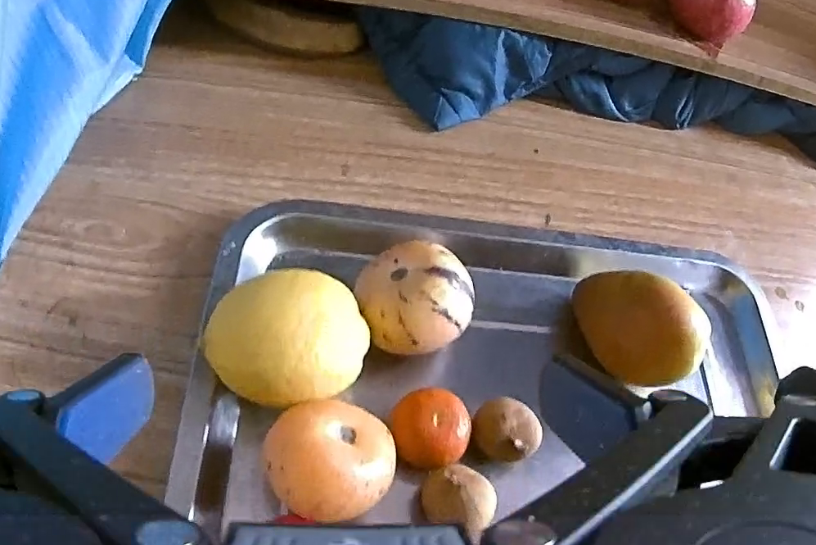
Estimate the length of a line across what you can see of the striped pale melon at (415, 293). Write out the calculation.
Real size ≈ 4.7 cm
Edge pixels: (397, 243), (436, 351)
Size in pixels = √((436 − 397)² + (351 − 243)²) = 115 px
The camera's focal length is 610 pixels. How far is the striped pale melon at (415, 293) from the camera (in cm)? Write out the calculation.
Depth = focal length × real size ÷ size in pixels = 610 × 4.7 ÷ 115 = 24.9 cm
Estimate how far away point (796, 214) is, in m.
0.328
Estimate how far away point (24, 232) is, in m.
0.276
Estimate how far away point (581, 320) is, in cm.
26.4
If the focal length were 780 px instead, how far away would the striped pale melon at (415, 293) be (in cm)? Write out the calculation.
Depth = focal length × real size ÷ size in pixels = 780 × 4.7 ÷ 115 = 31.9 cm
